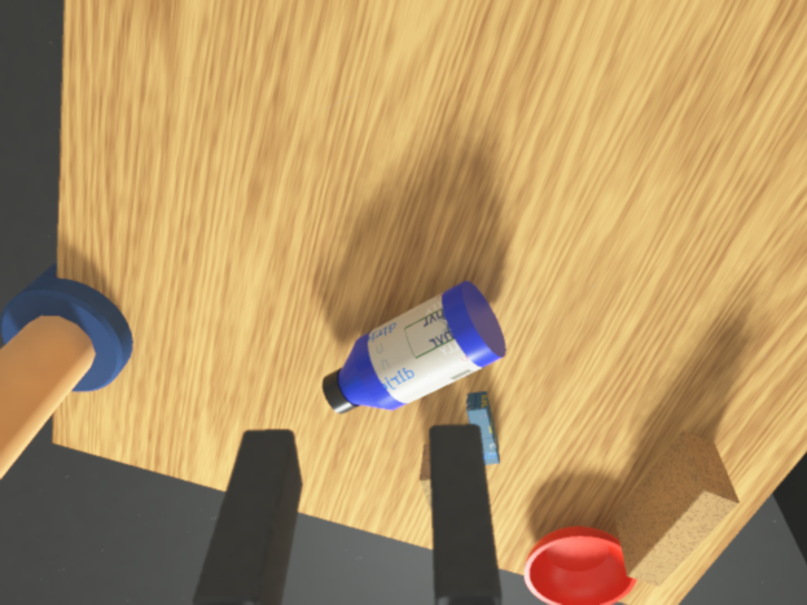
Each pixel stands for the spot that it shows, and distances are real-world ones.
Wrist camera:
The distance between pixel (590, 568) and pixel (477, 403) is 8 in.
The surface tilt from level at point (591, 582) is 45 deg.
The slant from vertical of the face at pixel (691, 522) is 90 deg.
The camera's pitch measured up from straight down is 32 deg.
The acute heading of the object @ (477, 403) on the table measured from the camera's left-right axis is 76 deg.
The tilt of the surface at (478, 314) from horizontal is 90 deg.
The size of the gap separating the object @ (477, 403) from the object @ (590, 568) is 3 in.
